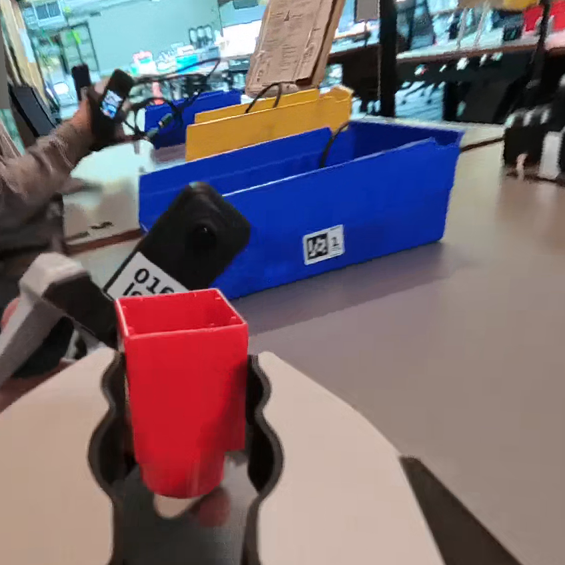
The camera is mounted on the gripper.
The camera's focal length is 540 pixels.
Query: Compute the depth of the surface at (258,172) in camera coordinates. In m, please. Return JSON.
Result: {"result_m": 0.708}
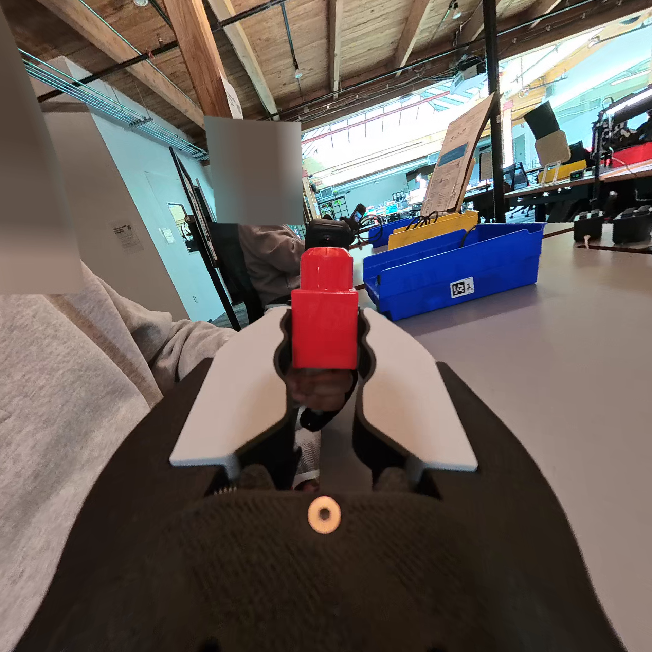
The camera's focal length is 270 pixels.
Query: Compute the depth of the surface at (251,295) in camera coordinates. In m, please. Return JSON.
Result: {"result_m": 1.218}
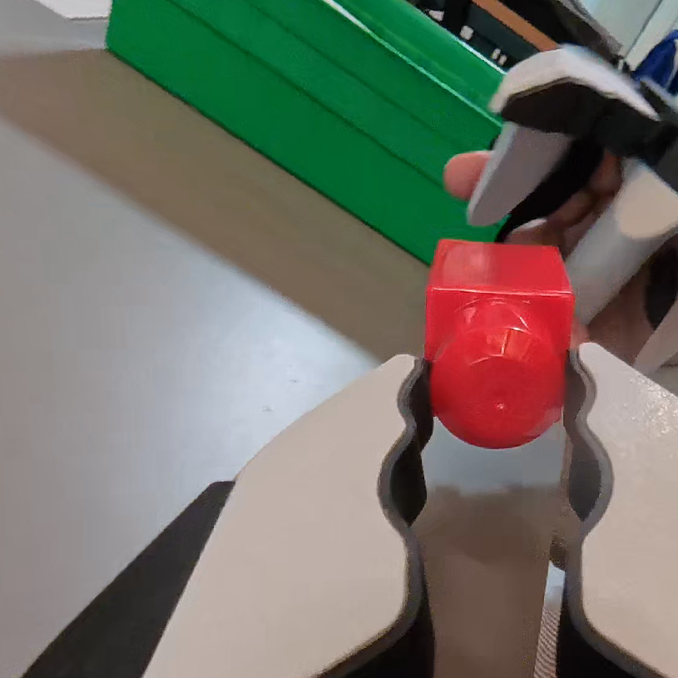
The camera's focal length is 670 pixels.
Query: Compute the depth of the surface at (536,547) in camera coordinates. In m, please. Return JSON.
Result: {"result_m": 0.267}
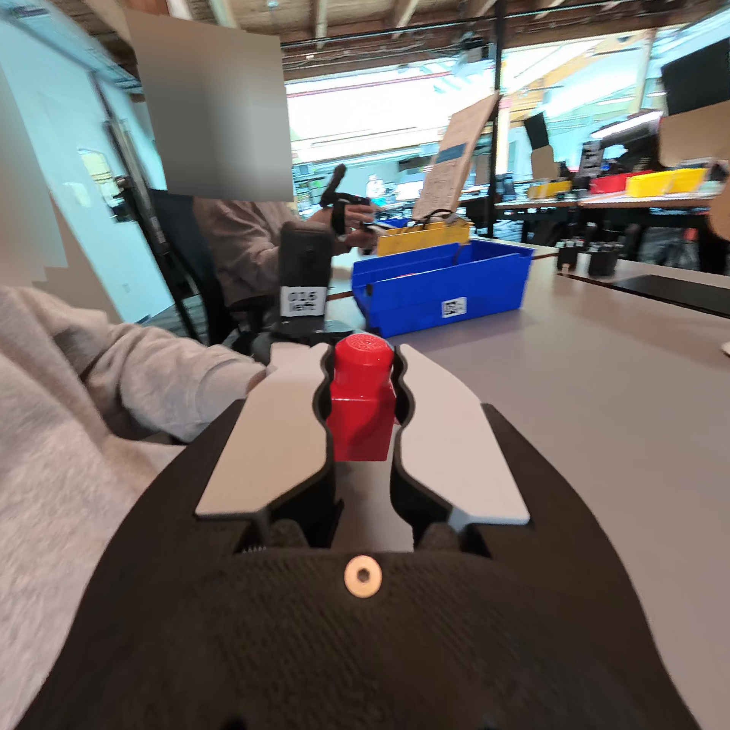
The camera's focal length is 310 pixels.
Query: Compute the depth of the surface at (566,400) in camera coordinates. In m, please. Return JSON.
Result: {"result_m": 0.324}
